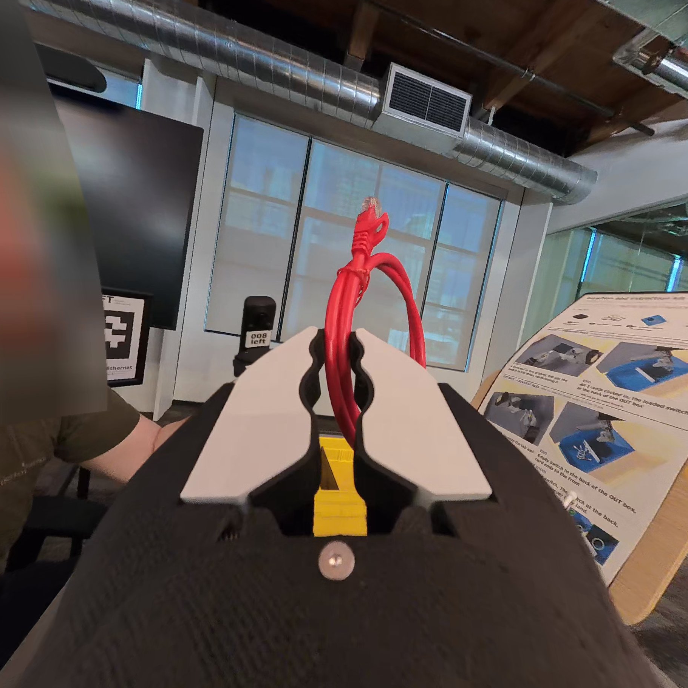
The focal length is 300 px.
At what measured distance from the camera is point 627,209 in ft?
8.477

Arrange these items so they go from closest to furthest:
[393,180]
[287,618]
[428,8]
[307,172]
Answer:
[287,618]
[428,8]
[307,172]
[393,180]

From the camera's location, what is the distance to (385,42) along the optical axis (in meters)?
2.565

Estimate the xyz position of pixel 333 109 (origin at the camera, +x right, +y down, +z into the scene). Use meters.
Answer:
(-0.089, -1.818, 2.397)

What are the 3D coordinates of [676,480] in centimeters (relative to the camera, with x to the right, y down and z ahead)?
(33.4, 13.8, 30.9)

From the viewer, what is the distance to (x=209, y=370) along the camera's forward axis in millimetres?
2960

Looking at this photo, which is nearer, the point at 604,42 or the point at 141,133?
the point at 141,133

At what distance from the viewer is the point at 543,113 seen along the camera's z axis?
120.27 inches

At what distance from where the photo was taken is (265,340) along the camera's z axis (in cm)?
47.2

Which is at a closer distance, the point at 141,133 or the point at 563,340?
the point at 563,340

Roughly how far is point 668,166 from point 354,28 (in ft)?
8.379

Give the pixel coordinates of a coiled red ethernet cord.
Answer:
[345,339]

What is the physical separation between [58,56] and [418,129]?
2129 mm

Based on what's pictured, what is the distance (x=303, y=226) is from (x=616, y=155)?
2876 mm

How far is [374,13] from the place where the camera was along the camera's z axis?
2.092 m

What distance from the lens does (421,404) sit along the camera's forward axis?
8.7cm

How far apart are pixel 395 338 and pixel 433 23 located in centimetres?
263.1

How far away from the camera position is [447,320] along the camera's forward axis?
3.612m
